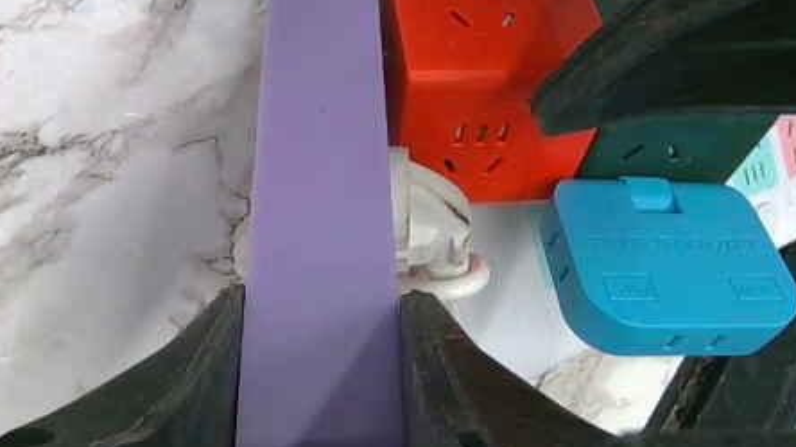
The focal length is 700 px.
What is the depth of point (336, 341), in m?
0.13
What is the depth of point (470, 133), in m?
0.20
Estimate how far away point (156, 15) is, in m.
0.26
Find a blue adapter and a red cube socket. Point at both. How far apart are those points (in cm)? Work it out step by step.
Blue adapter: pixel (664, 268), depth ≈ 19.3 cm
Red cube socket: pixel (479, 20), depth ≈ 19.0 cm
Gap in the image plane ≈ 8.5 cm
Depth gap = 19.3 - 19.0 = 0.3 cm
Total distance = √(gap in the image plane² + depth gap²) = √(8.5² + 0.3²) = 8.5 cm
